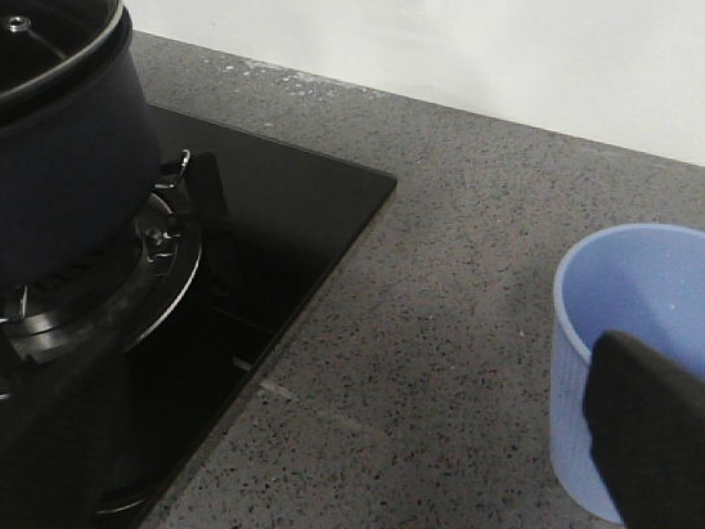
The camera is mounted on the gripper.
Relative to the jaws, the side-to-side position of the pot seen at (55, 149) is 12.7 cm to the left.
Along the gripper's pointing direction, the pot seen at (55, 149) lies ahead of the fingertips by 15.1 cm.
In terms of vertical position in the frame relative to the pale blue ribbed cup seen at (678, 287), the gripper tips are further down.
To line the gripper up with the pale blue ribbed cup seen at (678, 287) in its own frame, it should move 12.0 cm to the right and 4.6 cm down.
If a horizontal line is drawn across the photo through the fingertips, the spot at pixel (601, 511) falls below it.
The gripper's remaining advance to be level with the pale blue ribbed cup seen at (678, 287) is 12.3 cm.
